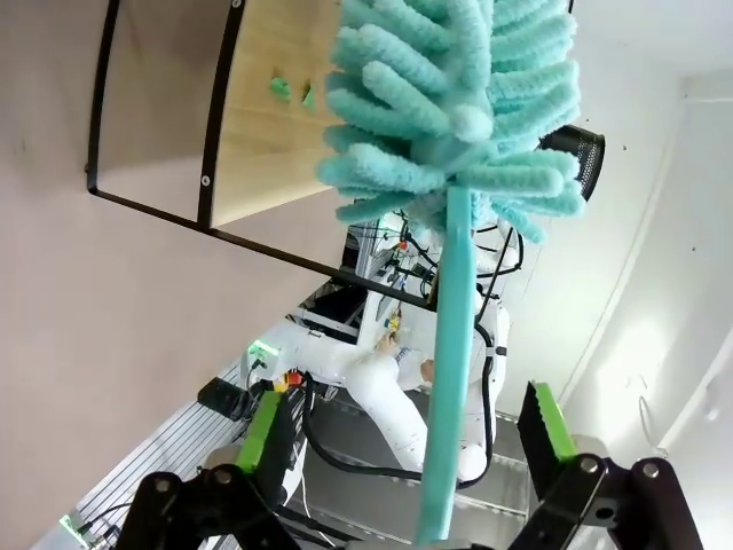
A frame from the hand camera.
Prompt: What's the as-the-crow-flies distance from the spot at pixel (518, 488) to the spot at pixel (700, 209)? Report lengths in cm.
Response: Estimated: 289.2 cm.

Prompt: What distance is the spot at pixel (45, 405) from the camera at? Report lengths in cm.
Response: Looks like 32.8 cm.

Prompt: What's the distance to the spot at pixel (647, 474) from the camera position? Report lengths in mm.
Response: I'd estimate 80 mm.

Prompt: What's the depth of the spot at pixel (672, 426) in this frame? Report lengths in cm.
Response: Somewhere near 181.2 cm.

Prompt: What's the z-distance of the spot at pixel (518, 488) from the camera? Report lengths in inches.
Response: About 135.1 in from the camera.

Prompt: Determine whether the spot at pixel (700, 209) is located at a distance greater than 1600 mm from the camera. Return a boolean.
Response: true

